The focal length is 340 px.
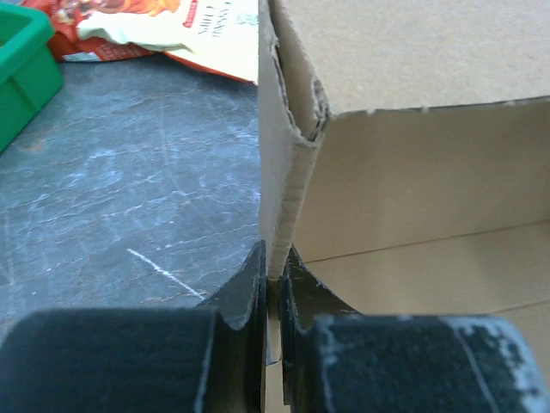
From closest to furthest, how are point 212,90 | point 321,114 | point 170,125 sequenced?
point 321,114
point 170,125
point 212,90

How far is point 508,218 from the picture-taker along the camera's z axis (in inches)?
9.65

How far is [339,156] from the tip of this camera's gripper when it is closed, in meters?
0.052

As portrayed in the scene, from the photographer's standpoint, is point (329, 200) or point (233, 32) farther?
point (233, 32)

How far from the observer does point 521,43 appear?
77 millimetres

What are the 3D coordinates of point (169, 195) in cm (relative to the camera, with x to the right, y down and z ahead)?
(-8.6, -0.9, 26.3)

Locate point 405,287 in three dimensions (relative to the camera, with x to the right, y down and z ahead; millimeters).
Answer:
(87, 56, 234)

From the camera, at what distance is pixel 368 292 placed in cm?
23.1

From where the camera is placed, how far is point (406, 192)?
191 millimetres

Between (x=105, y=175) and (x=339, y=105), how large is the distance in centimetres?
25.5

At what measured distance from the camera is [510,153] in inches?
6.95

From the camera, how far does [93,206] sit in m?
0.254

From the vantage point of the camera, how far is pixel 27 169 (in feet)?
0.880

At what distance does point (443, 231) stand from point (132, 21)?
0.326 meters

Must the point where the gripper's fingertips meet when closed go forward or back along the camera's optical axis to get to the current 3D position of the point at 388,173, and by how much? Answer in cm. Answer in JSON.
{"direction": "forward", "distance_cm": 2.4}

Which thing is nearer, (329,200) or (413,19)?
(413,19)

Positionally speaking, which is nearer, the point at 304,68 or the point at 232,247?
the point at 304,68

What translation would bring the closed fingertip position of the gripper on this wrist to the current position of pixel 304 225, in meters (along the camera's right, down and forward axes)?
(0.016, -0.009, 0.047)

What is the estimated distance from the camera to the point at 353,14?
8.0cm

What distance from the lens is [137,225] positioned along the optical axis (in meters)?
0.248

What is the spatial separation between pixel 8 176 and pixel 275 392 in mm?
259

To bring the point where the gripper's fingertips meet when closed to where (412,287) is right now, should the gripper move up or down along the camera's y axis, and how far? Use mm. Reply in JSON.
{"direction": "down", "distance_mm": 37}

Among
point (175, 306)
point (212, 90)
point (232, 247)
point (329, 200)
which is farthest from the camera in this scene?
point (212, 90)

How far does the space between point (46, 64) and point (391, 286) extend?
0.334 m

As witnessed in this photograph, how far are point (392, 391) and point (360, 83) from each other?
5.7cm

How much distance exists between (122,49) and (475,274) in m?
0.369

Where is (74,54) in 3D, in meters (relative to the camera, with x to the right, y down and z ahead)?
(-0.200, -0.148, 0.324)
